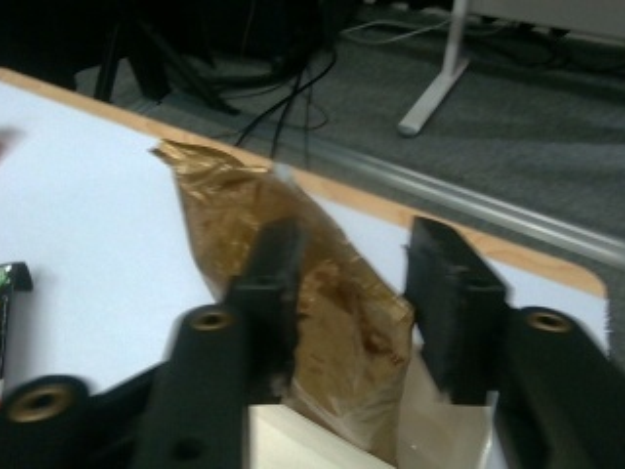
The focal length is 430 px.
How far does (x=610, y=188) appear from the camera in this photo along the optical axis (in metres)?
1.211

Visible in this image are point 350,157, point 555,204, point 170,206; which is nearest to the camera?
point 170,206

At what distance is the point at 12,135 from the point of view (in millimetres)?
458

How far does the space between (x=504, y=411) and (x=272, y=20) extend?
5.259ft

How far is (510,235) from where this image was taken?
113.1cm

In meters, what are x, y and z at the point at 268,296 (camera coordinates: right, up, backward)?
(-0.007, -0.011, -0.073)

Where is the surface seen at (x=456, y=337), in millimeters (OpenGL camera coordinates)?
(25, -18, -75)

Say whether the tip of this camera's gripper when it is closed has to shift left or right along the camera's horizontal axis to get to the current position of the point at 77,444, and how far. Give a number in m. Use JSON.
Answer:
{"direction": "left", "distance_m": 0.038}

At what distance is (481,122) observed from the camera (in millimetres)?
1431

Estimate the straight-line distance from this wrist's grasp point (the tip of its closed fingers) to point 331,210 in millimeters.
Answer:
247

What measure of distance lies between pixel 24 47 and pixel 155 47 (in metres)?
0.402

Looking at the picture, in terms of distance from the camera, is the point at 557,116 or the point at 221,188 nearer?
the point at 221,188

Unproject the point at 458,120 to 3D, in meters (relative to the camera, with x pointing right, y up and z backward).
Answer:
(0.496, 0.390, -1.444)

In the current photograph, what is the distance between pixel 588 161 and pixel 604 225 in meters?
0.259

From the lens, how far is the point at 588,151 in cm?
131.0

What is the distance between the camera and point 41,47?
131.6 cm

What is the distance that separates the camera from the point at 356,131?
4.734 feet

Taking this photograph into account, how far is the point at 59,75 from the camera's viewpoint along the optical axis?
140.2 cm

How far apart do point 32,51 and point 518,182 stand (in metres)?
1.521

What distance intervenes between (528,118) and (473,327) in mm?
1581

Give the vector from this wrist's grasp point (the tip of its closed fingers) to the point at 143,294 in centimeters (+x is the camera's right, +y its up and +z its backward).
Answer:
(-13.5, -3.8, -20.5)

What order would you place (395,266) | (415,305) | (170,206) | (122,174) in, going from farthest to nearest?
(122,174)
(170,206)
(395,266)
(415,305)

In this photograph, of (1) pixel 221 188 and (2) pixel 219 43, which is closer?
(1) pixel 221 188

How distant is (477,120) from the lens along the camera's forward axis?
1437 mm

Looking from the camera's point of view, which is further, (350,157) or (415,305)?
(350,157)

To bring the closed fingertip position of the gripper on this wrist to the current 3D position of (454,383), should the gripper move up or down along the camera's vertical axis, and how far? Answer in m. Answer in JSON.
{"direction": "down", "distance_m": 0.021}

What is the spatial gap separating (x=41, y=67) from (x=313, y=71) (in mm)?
946
